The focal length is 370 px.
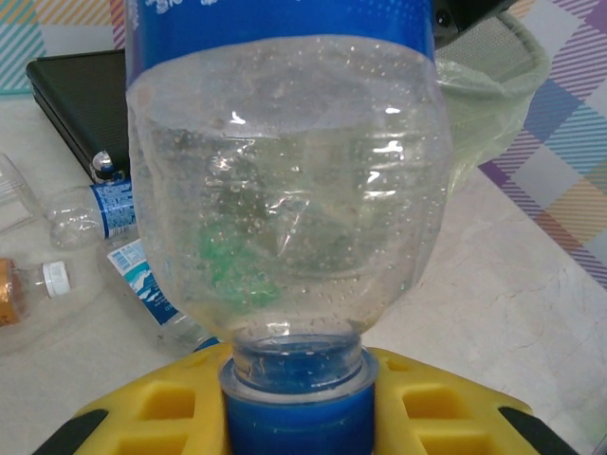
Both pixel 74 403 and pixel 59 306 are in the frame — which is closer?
pixel 74 403

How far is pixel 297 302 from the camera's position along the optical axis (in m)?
0.061

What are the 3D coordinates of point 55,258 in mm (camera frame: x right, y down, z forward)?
(-243, 30, 370)

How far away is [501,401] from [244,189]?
0.057 m

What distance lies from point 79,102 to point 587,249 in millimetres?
825

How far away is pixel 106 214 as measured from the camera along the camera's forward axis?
36.6 cm

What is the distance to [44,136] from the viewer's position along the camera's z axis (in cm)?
46.3

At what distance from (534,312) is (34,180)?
0.656 metres

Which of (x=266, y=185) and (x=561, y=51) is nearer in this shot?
(x=266, y=185)

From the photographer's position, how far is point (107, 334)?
0.343 meters

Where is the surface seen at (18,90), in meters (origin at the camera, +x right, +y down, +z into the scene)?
(-0.391, -0.194, 0.516)

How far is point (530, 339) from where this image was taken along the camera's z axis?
476mm

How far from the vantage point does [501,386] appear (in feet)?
1.385

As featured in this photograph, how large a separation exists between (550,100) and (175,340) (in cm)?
71.5

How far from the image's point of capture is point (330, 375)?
66 millimetres

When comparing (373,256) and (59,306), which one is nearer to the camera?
(373,256)

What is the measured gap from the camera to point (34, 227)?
38.3 centimetres

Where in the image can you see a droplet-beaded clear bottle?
(285,190)
